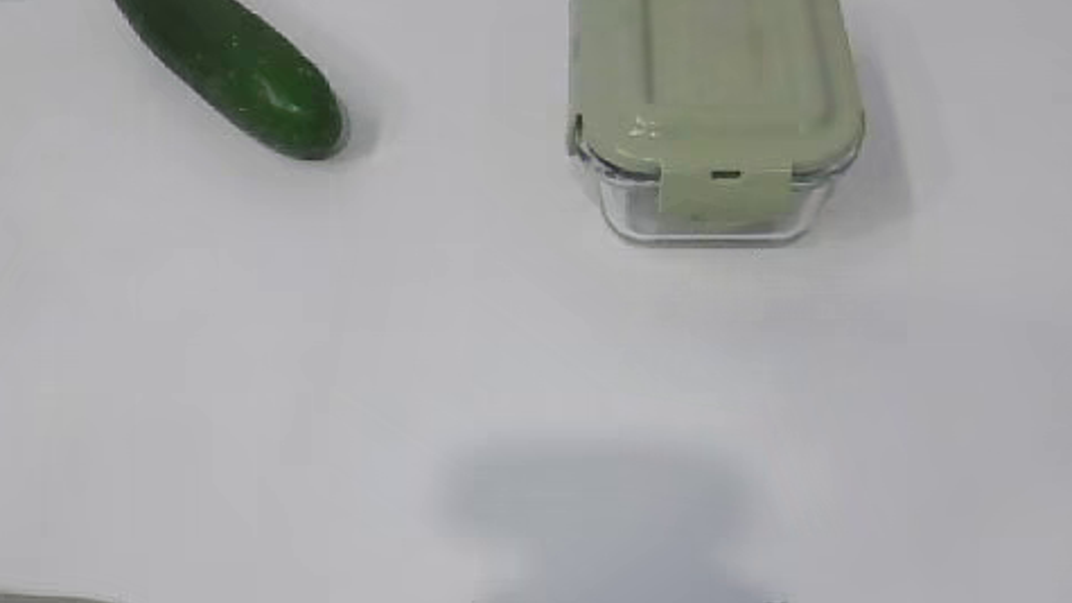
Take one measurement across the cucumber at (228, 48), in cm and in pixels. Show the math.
True span: about 3.9 cm
Edge pixels: (194, 89), (257, 15)
Span in the image = sqrt((257 - 194)^2 + (89 - 15)^2) = 97 px
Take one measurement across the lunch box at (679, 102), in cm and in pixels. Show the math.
True span: about 10.6 cm
Edge pixels: (567, 102), (860, 102)
Span in the image = 860 - 567 = 293 px
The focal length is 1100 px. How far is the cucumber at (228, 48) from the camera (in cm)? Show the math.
Depth = focal length * true span / span in the image = 1100 * 3.9 / 97 = 44.2 cm
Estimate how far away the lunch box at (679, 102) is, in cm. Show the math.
Depth = focal length * true span / span in the image = 1100 * 10.6 / 293 = 39.8 cm
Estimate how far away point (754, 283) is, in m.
0.429
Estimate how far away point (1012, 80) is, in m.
0.506
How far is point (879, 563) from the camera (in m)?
0.359
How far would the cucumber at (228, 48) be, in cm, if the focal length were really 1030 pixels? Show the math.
Depth = focal length * true span / span in the image = 1030 * 3.9 / 97 = 41.4 cm
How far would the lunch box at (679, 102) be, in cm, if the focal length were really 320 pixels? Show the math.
Depth = focal length * true span / span in the image = 320 * 10.6 / 293 = 11.6 cm
